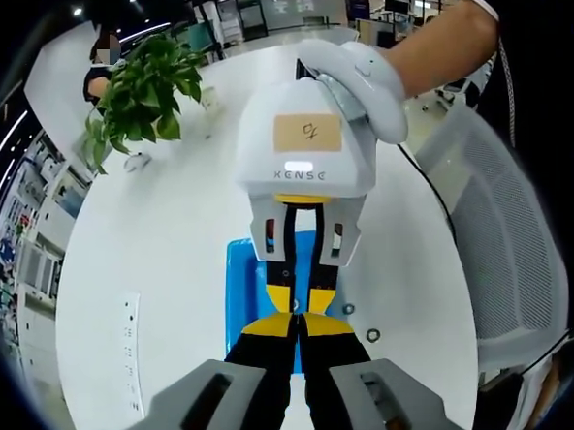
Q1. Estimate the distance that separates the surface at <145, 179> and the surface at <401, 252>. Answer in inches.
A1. 25.0 inches

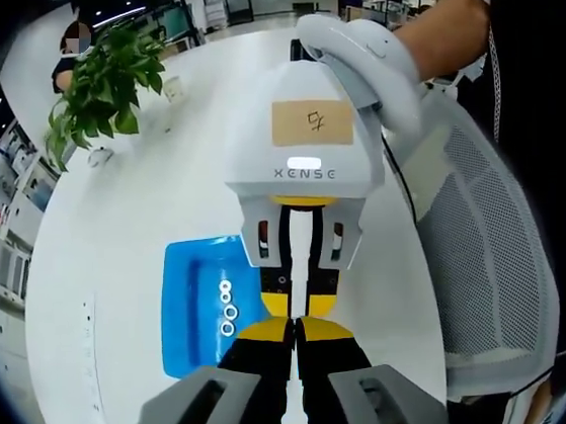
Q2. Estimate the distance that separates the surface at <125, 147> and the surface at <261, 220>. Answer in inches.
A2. 23.9 inches

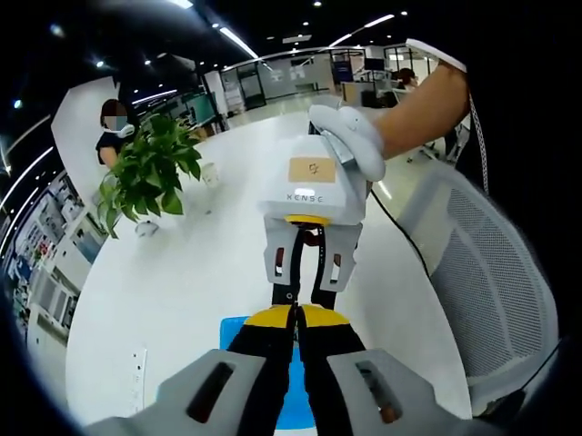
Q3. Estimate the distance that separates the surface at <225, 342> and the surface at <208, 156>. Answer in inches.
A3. 40.0 inches

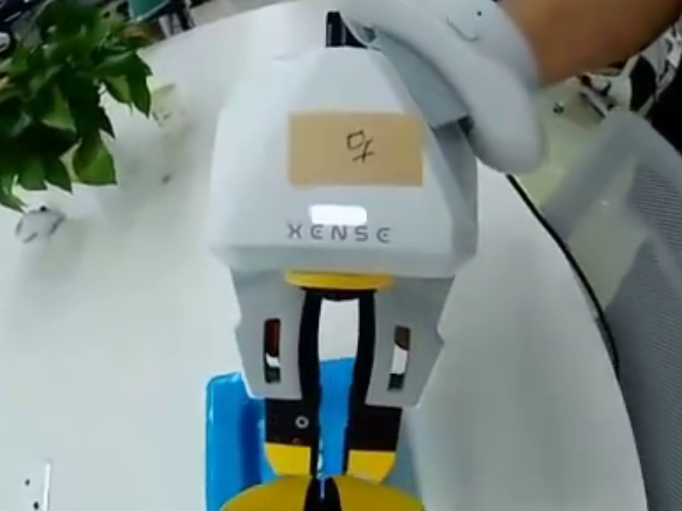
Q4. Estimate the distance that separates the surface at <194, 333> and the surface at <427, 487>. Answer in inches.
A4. 10.0 inches

